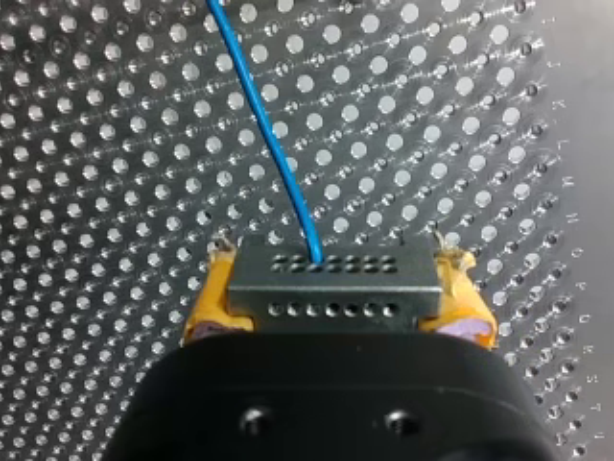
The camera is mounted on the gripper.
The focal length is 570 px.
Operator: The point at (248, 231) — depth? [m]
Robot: 0.344 m
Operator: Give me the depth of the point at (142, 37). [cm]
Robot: 31.7 cm
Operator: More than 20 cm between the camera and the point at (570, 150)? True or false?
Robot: True
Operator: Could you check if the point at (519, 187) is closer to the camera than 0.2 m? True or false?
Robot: False
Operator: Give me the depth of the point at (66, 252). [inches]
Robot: 14.7 in
